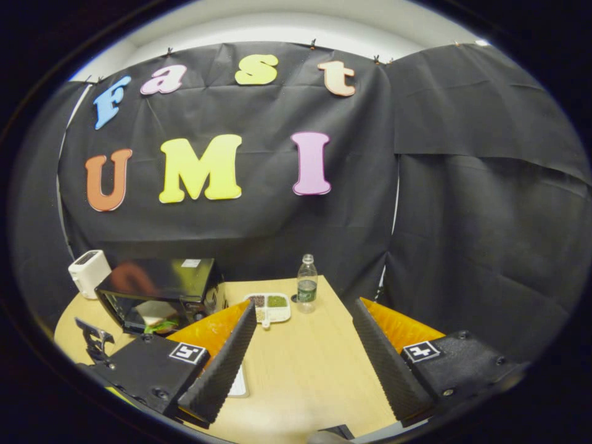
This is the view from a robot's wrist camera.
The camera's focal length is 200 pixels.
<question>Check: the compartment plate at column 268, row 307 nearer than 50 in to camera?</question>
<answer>Yes.</answer>
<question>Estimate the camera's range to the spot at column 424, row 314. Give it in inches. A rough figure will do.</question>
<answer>25 in.</answer>
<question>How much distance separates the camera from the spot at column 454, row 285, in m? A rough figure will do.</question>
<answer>0.52 m.</answer>
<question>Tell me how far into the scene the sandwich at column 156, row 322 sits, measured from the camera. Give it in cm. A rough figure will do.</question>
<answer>38 cm.</answer>
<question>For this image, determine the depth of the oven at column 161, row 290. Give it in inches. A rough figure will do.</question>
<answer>14 in.</answer>
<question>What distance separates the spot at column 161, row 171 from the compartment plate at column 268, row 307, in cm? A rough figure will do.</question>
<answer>72 cm.</answer>
